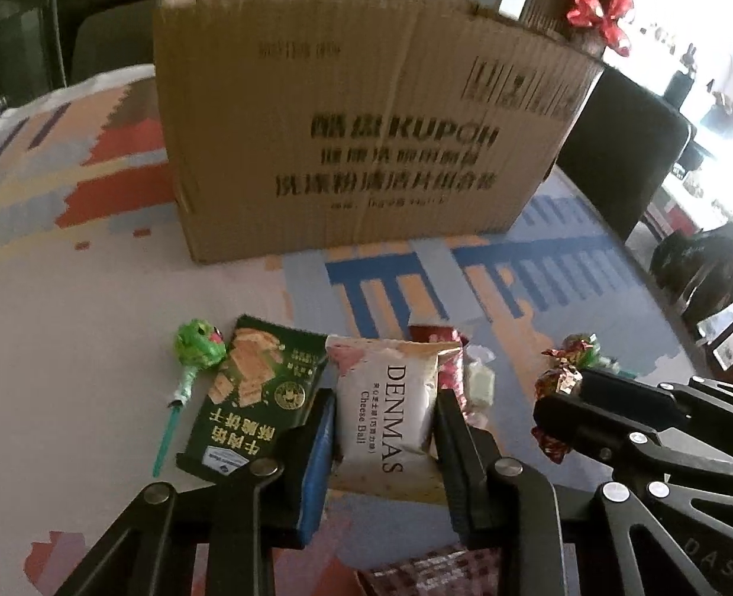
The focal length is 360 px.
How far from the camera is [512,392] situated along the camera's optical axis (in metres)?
0.18

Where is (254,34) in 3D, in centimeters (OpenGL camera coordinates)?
(-4.3, 9.7, -10.4)

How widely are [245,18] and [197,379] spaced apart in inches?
6.20

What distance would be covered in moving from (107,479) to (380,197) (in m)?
0.20

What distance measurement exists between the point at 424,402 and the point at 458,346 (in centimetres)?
3.2

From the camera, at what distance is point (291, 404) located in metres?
0.15

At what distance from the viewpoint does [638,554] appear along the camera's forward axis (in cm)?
4.4

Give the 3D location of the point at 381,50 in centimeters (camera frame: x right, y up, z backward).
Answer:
(0.5, 10.1, -12.4)

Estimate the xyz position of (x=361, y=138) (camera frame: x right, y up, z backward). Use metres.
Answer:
(-0.003, 0.075, -0.160)

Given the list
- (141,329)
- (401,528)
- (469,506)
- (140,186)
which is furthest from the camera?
(140,186)

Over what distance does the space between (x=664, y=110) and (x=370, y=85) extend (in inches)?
26.57

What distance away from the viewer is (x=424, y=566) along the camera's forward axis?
0.12 metres

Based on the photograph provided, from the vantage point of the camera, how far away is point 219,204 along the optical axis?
0.17m

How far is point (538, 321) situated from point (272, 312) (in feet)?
0.54

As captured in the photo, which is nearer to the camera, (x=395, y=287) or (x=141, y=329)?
(x=141, y=329)

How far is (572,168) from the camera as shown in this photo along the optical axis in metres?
0.61

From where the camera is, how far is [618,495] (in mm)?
57

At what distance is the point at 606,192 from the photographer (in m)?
0.56

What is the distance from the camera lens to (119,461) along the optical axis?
0.424 feet

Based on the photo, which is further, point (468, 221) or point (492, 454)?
point (468, 221)

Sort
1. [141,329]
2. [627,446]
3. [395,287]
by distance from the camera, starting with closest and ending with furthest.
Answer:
[627,446]
[141,329]
[395,287]

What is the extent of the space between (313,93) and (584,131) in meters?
0.67

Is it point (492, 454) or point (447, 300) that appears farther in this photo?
point (447, 300)
